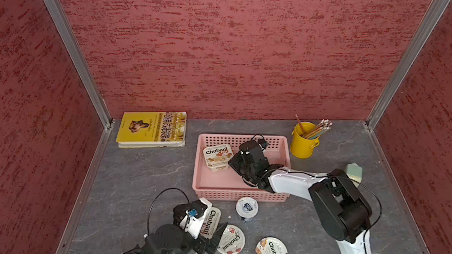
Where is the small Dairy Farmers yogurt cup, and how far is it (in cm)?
(247, 207), 90.4 cm
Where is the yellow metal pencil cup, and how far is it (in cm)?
(302, 147), 106.1 cm
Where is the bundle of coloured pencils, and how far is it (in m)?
(323, 126), 0.992 m
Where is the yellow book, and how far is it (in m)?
(135, 129), 1.150 m
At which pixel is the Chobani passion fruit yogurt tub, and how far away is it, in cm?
(271, 253), 81.6 cm
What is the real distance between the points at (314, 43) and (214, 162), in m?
0.554
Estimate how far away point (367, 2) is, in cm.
87.2
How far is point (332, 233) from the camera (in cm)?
58.9
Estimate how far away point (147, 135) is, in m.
1.132
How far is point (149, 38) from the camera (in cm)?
96.2
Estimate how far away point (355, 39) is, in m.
0.969
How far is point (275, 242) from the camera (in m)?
0.839
